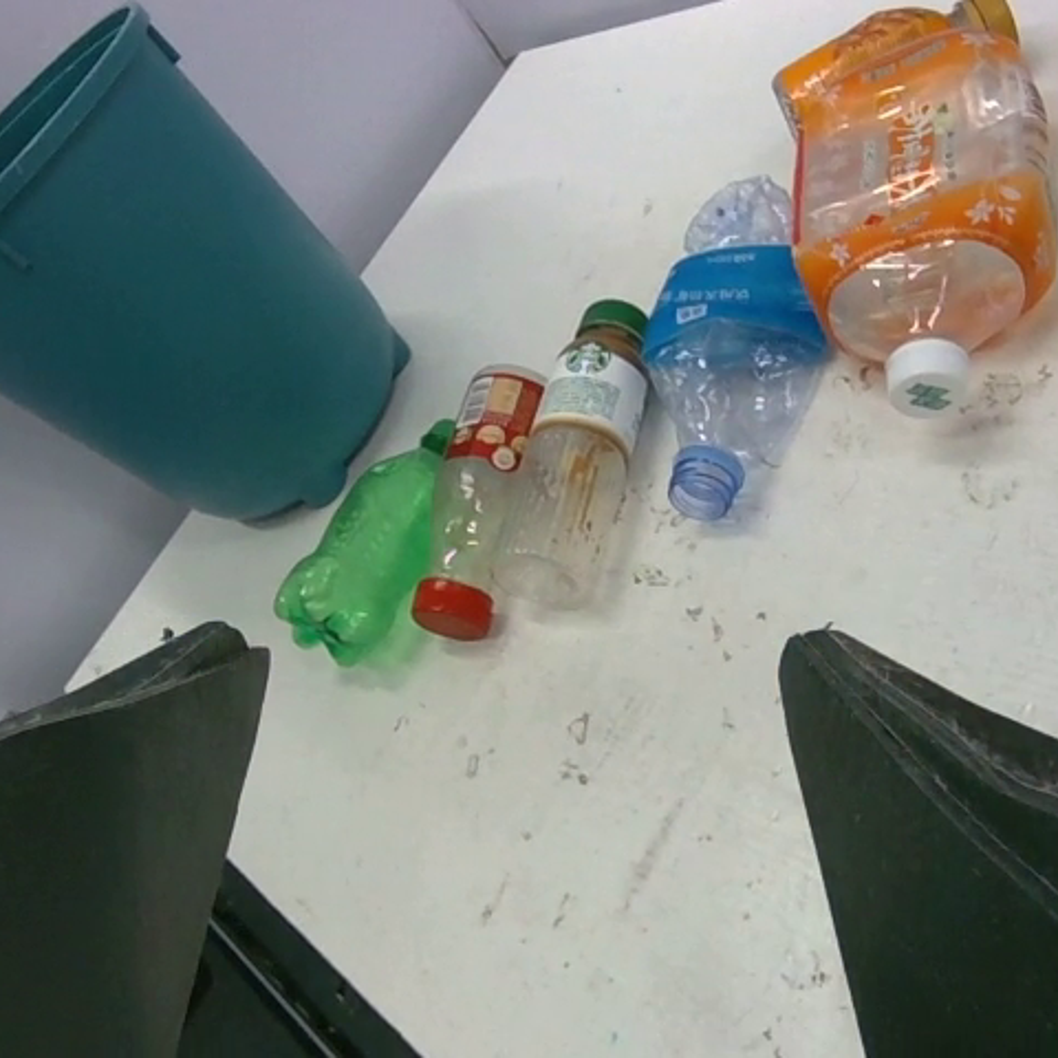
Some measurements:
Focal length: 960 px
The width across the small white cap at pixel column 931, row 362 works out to 2.9 cm.
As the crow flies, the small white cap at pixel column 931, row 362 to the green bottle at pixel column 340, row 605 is 30.2 cm.
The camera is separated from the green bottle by 49.5 cm.
